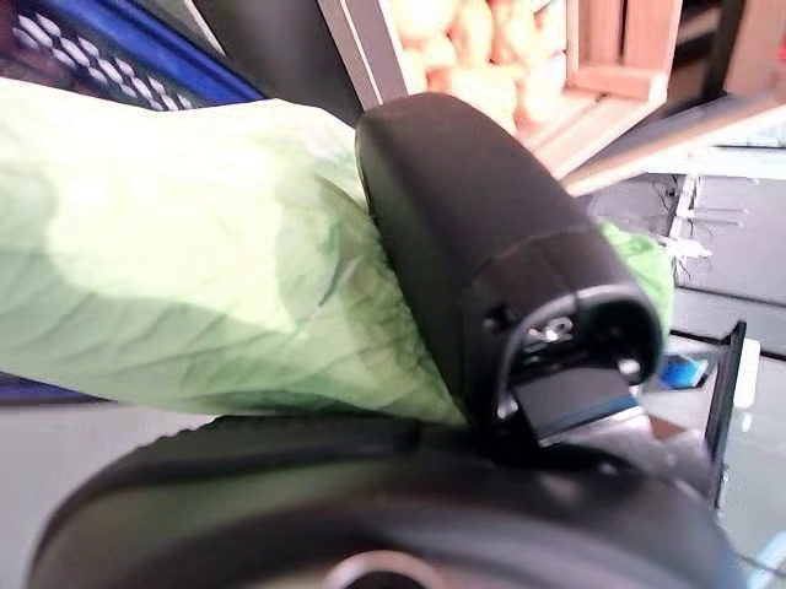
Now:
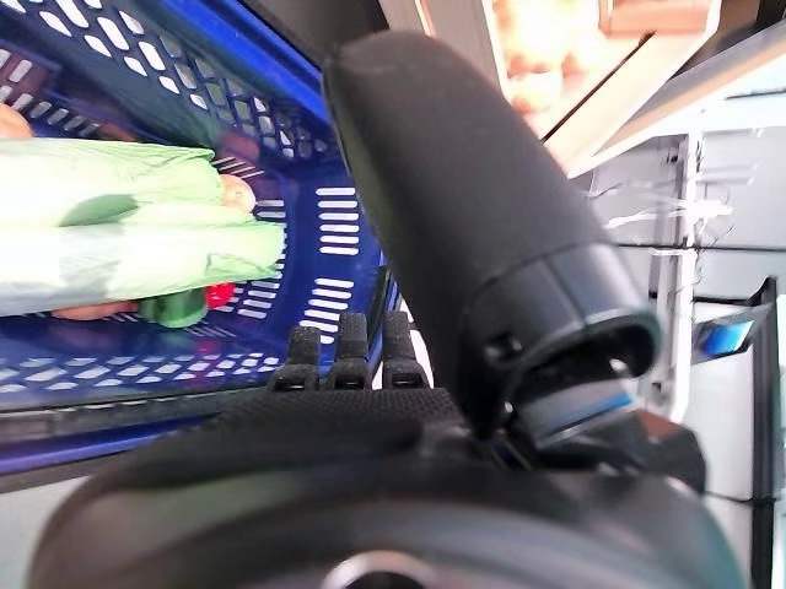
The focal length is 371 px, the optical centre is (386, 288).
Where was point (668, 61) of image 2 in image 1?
[611, 125]
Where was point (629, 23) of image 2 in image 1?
[590, 82]
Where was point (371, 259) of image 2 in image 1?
hidden
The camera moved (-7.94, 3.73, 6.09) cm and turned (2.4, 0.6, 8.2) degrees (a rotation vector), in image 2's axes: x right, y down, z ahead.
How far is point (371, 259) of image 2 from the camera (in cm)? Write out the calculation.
Same point in image 1: hidden, so can't triangulate
Estimated depth ≈ 45.6 cm
